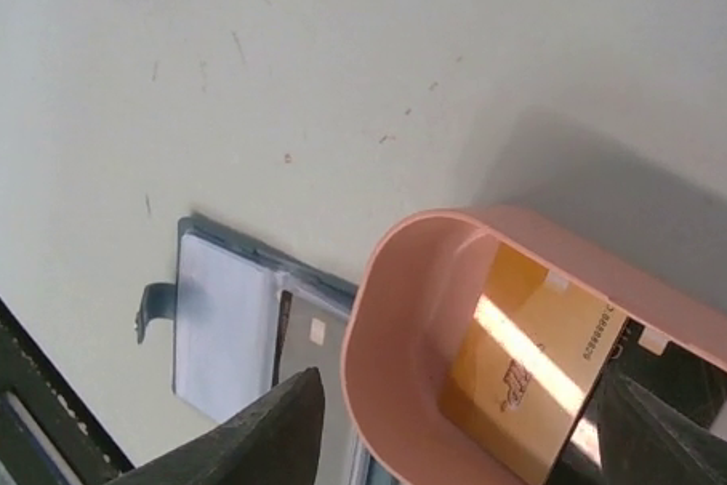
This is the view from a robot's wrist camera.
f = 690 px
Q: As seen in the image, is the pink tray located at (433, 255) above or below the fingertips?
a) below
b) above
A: b
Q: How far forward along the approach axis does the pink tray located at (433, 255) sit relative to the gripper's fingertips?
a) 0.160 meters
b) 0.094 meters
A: b
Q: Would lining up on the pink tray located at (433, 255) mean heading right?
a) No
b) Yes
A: a
